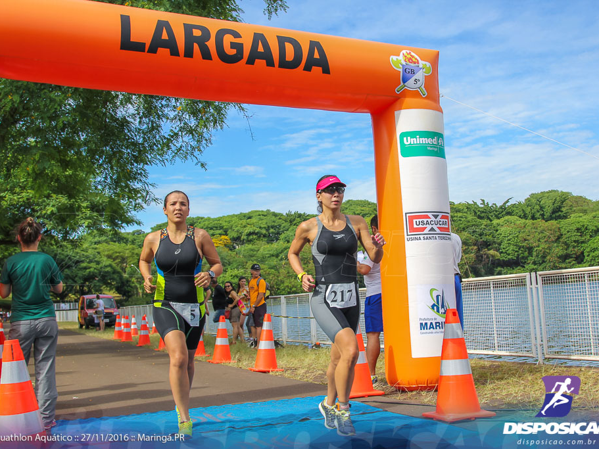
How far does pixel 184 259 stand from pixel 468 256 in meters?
48.4

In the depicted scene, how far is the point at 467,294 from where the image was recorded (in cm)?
964

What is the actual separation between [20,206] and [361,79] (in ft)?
64.9

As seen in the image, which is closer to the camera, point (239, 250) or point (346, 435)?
point (346, 435)

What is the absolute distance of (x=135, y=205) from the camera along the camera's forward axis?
1418 centimetres

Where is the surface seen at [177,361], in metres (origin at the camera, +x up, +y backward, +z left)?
(-1.11, -4.54, 0.99)

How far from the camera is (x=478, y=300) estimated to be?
9393 mm

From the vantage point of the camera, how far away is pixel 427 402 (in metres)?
5.81

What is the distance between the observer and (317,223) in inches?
198

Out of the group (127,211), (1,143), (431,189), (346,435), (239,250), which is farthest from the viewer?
(239,250)

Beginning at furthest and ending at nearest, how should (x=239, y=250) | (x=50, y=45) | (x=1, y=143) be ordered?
(x=239, y=250)
(x=1, y=143)
(x=50, y=45)

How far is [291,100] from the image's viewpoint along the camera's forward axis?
6.93 meters

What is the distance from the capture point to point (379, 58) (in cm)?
698

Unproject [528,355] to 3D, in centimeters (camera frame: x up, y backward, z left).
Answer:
(-193, -832, -339)

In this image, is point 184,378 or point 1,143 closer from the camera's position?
point 184,378

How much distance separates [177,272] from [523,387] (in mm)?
4067

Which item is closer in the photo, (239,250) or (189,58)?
(189,58)

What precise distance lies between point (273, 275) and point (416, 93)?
11763 millimetres

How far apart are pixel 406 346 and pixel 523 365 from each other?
2.16m

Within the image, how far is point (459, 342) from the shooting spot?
5.08 m

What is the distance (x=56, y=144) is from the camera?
38.3 ft

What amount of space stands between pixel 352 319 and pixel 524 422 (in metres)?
1.58

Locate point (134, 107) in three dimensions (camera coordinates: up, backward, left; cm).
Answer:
(257, -1226, 362)
